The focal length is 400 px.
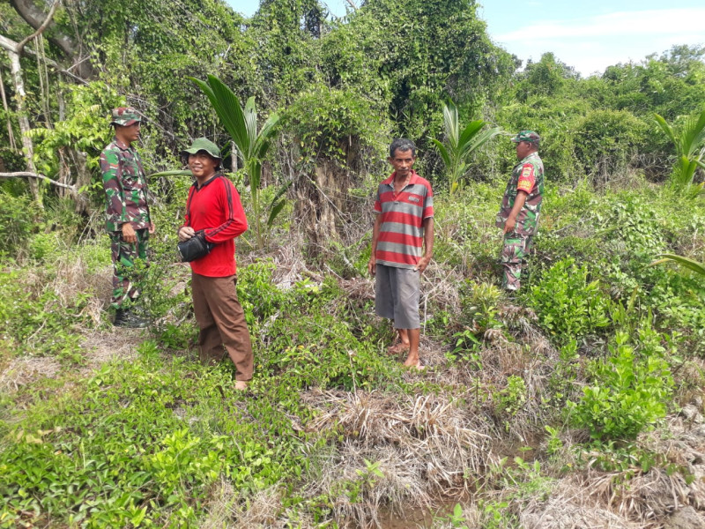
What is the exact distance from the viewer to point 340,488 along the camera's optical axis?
221 centimetres

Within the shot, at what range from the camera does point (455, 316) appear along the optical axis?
3707mm

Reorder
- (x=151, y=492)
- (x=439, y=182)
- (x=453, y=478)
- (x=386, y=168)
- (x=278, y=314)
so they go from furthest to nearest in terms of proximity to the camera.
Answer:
(x=439, y=182)
(x=386, y=168)
(x=278, y=314)
(x=453, y=478)
(x=151, y=492)

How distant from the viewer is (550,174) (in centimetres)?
939

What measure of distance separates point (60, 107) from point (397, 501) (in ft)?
22.9

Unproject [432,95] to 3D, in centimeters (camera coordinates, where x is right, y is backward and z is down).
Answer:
(180, -908, -381)

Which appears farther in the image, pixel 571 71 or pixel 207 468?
pixel 571 71

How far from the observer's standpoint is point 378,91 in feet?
25.3

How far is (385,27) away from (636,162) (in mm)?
6813

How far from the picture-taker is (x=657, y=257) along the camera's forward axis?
3.64 metres

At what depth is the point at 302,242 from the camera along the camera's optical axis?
14.9 ft

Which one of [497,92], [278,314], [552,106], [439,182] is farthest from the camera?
[552,106]

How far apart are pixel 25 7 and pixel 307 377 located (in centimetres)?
699

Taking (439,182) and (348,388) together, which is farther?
(439,182)

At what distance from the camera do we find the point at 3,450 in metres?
2.00

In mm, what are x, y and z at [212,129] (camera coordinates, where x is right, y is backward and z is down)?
(-2654, -7648, -2570)

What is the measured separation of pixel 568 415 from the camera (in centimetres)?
262

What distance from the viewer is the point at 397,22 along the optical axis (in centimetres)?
905

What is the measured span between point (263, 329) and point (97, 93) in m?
4.21

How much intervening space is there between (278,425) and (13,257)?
425cm

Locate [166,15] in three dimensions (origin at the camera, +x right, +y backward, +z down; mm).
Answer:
(-3153, -6809, -4211)

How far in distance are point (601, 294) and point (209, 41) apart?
23.4ft

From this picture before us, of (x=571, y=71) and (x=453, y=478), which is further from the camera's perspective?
(x=571, y=71)
